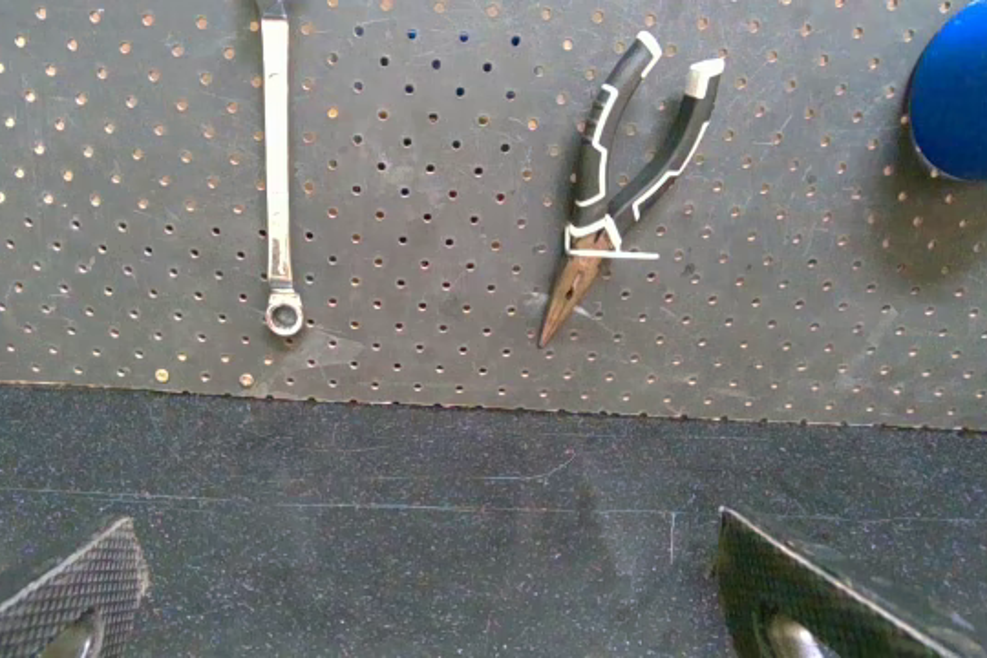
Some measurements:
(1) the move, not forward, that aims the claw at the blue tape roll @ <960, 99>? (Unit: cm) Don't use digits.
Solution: Twenty-five centimetres to the right, five centimetres up.
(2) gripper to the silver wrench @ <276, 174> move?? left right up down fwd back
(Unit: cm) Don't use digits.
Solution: Nine centimetres to the left, one centimetre up, twenty-four centimetres forward.
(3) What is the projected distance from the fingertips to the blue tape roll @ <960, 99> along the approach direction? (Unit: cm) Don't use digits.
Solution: Twenty-five centimetres.
